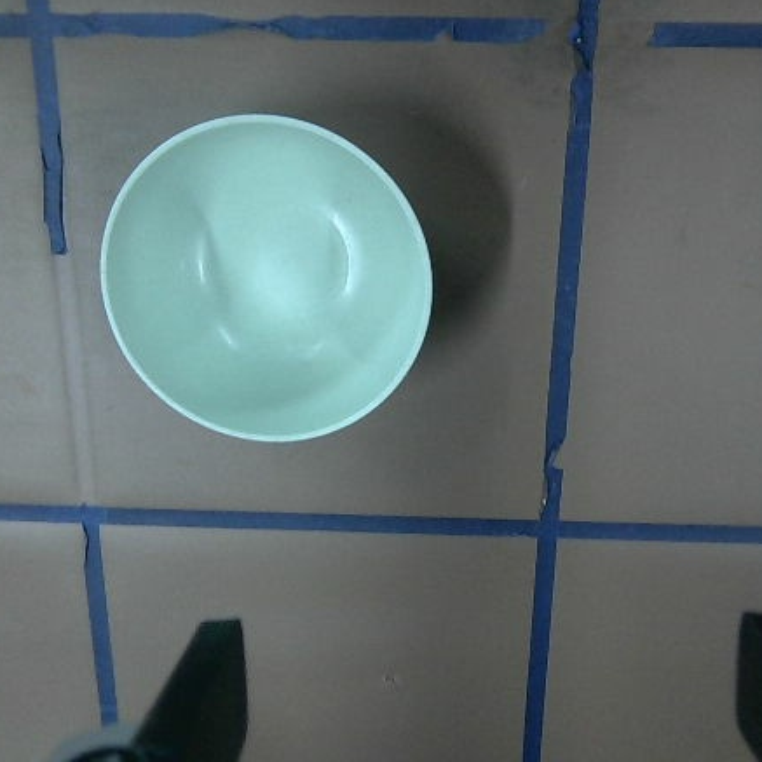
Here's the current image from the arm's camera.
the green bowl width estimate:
13.6 cm.
